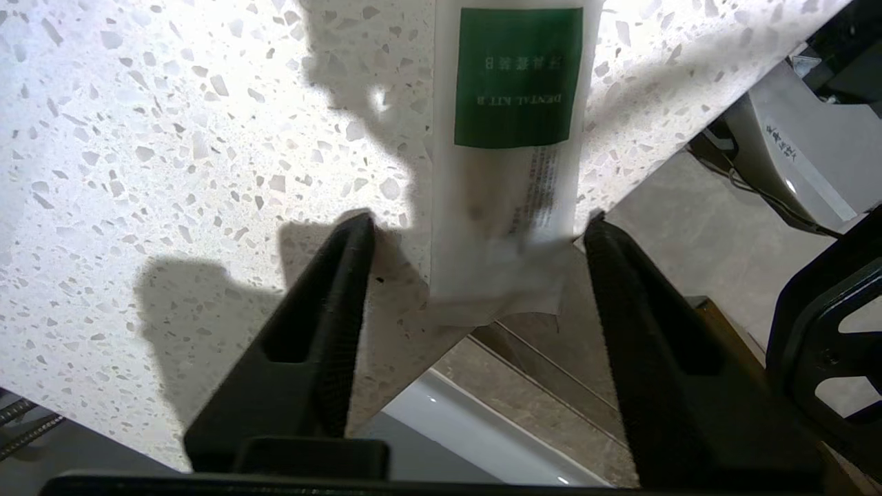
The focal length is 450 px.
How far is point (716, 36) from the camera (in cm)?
10.2
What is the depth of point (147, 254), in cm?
13.7
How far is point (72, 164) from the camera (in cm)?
12.4
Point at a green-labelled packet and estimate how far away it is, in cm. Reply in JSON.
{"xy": [513, 124], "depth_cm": 9.9}
